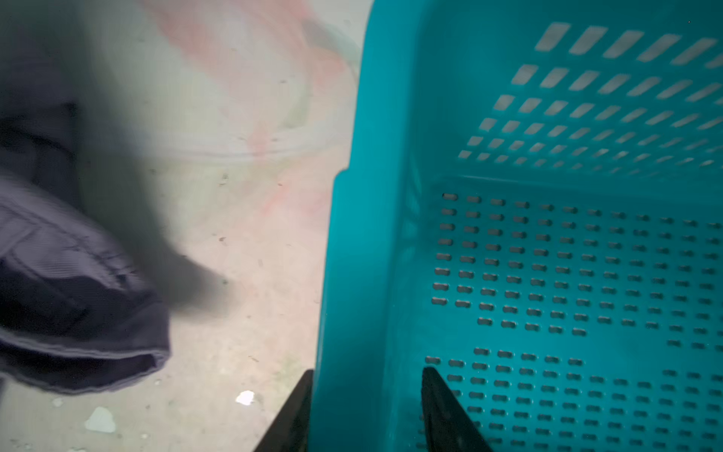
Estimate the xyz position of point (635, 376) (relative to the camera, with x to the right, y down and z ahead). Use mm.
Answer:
(163, 81, 151)

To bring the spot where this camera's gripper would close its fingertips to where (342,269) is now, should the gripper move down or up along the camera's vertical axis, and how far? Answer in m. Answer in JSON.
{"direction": "up", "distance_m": 0.042}

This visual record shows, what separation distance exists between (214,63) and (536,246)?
0.744 feet

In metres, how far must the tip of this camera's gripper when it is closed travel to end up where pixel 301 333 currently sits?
0.083

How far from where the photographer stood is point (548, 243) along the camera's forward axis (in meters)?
0.152

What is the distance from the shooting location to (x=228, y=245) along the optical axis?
0.165 m

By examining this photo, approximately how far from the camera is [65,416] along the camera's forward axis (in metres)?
0.169

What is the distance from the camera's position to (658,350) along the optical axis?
0.494ft

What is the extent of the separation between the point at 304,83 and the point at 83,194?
0.160 m

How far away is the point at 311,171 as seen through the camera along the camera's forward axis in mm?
164

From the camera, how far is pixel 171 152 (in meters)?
0.164

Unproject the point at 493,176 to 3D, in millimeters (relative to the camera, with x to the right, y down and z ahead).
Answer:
(77, -30, 150)

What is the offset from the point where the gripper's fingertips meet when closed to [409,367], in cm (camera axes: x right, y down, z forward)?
(2.7, 2.6, 5.9)

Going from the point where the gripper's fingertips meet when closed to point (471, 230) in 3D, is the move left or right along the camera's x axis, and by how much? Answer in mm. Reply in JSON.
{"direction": "right", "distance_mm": 65}

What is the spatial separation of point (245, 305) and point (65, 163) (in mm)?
138

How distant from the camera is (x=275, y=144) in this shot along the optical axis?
163mm

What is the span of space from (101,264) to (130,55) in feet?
0.408

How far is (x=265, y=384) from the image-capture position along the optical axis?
16.8 centimetres

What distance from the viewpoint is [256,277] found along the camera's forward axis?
0.166 metres

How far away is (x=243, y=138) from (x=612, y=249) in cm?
23.6

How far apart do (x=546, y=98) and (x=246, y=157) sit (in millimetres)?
159

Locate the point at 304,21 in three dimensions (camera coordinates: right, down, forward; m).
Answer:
(-0.038, -0.124, 0.161)
